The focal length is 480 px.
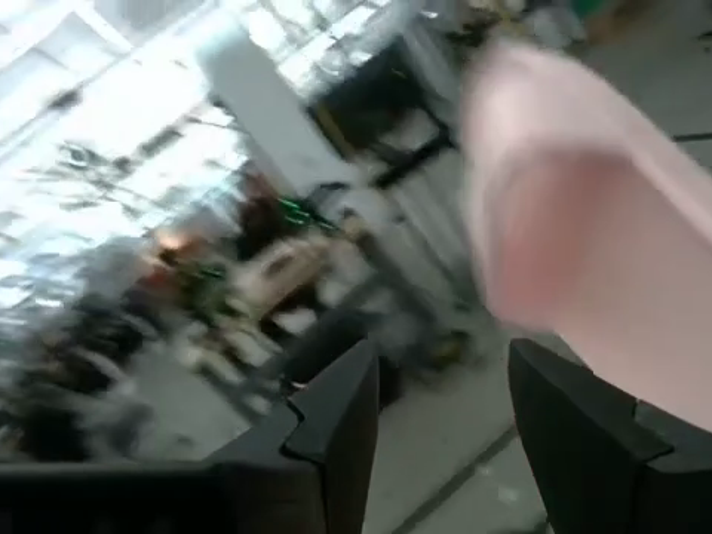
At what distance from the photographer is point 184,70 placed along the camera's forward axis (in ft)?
12.628

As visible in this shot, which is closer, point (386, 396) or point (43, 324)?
point (386, 396)

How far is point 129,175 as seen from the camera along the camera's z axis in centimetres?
397.5

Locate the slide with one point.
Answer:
[629,297]

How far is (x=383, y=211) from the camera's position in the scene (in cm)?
295.2

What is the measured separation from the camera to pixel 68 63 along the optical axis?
3.971 meters

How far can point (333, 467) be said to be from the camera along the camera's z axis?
0.223ft

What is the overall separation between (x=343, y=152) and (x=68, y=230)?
8.991 ft

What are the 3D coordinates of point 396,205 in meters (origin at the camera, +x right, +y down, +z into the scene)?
(0.252, -0.370, 2.896)

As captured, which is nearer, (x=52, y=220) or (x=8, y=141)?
(x=8, y=141)

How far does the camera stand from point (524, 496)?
1.607 m

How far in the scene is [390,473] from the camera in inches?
85.09

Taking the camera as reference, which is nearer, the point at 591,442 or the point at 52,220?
the point at 591,442

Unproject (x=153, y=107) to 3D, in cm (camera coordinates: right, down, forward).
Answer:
(-157.1, -124.5, 388.6)

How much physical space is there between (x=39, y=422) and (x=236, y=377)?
6.077 ft

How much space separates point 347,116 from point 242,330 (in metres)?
1.262

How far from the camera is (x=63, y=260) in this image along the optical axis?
414.8 centimetres

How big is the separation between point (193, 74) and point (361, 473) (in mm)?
4262
